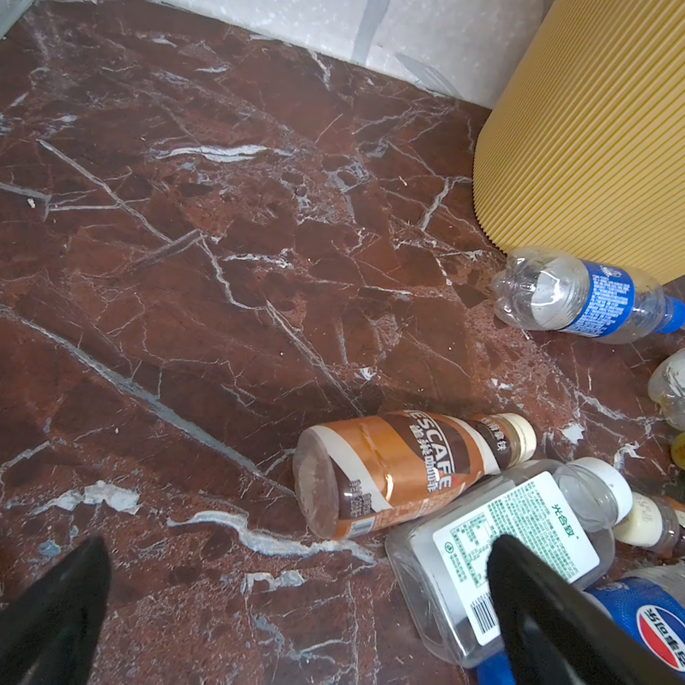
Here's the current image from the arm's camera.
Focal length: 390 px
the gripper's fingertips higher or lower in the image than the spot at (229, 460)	lower
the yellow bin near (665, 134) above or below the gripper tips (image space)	above
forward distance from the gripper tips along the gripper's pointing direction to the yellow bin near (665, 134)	20.6 centimeters
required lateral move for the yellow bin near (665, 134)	right
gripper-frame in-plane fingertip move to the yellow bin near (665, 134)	right: 23.3 centimeters, up: 8.8 centimeters
